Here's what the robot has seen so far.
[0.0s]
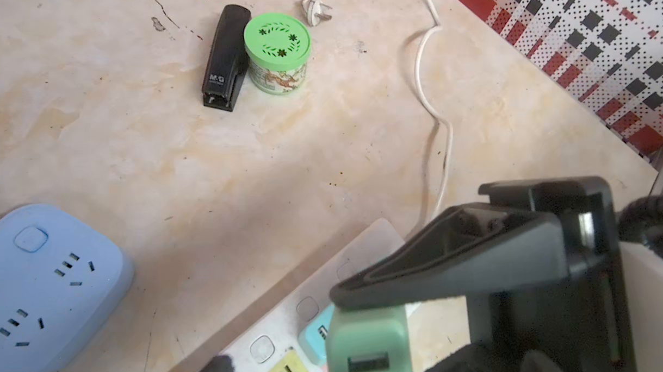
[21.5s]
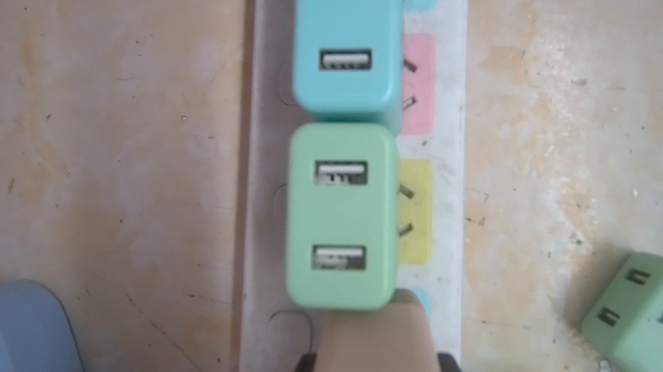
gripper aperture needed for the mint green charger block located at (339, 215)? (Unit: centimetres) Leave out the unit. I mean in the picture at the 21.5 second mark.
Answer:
2.5
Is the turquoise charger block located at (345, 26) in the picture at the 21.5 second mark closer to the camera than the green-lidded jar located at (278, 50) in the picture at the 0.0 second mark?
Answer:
yes
